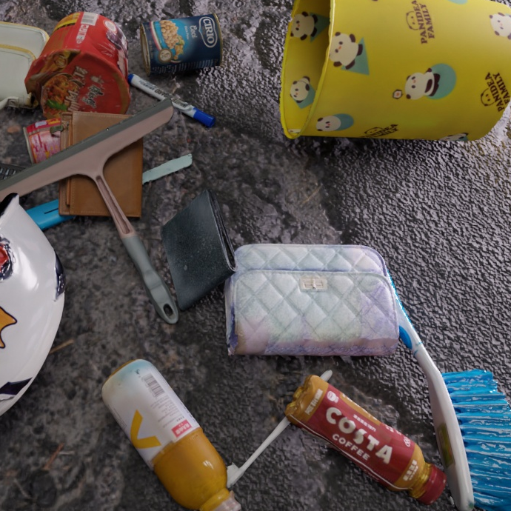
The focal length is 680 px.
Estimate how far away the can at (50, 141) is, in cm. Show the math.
Opposite edges: (23, 129), (70, 115)
Real span ≈ 6.5 cm
Span in the image = sqrt((70 - 23)^2 + (129 - 115)^2) = 49 px
Depth = focal length * real span / span in the image = 680 * 6.5 / 49 = 90.2 cm
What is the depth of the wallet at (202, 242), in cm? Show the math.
Opposite edges: (206, 190), (182, 310)
Real span ≈ 14.8 cm
Span in the image = sqrt((206 - 182)^2 + (310 - 190)^2) = 122 px
Depth = focal length * real span / span in the image = 680 * 14.8 / 122 = 82.5 cm
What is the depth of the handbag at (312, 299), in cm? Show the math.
Opposite edges: (225, 301), (397, 301)
Real span ≈ 20.3 cm
Span in the image = 397 - 225 = 172 px
Depth = focal length * real span / span in the image = 680 * 20.3 / 172 = 80.3 cm
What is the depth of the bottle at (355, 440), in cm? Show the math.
Opposite edges: (294, 393), (442, 493)
Real span ≈ 19.0 cm
Span in the image = sqrt((442 - 294)^2 + (493 - 393)^2) = 179 px
Depth = focal length * real span / span in the image = 680 * 19.0 / 179 = 72.2 cm
